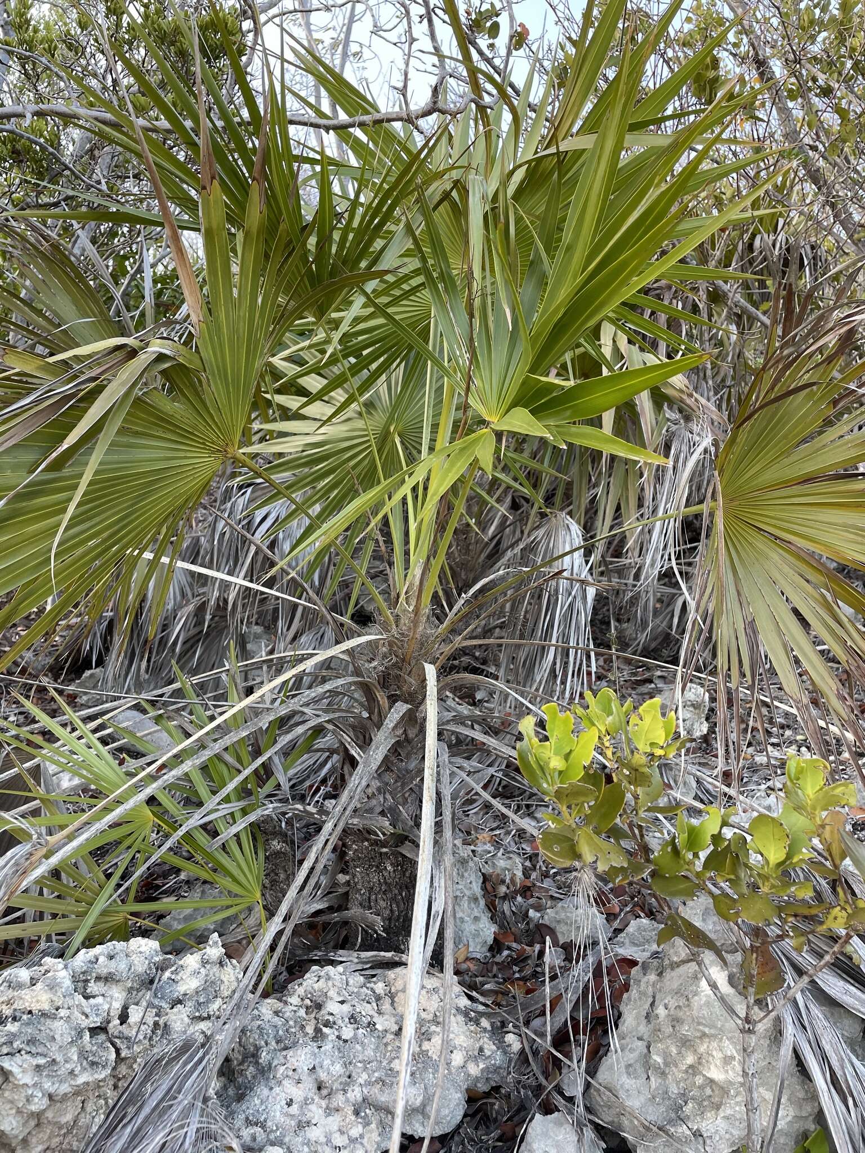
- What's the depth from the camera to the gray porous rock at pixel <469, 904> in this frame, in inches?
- 57.4 inches
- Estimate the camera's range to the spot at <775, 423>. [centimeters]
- 130.4 centimeters
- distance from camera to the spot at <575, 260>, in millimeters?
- 1167 millimeters
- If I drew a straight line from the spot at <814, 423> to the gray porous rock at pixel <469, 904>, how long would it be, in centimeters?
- 78.4 centimeters
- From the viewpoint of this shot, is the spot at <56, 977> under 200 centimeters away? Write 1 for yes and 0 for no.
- 1
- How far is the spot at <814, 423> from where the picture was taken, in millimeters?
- 1303 millimeters
